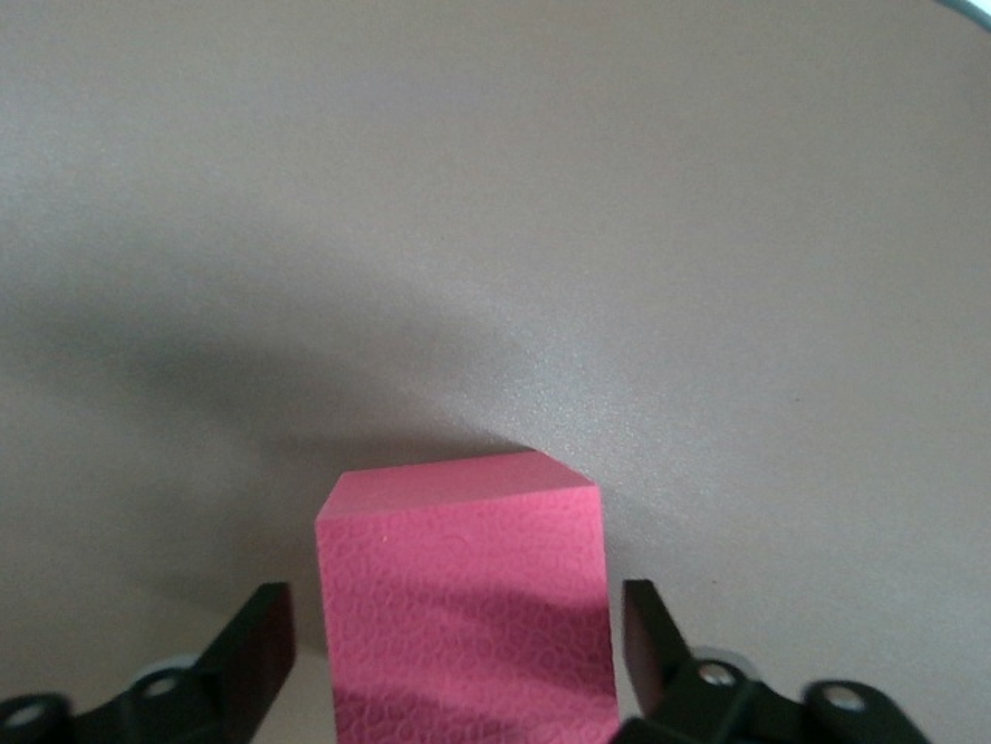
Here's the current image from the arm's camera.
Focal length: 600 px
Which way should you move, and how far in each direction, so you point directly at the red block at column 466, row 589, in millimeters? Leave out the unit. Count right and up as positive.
[4, 21]
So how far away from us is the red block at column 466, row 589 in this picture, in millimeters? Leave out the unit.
121
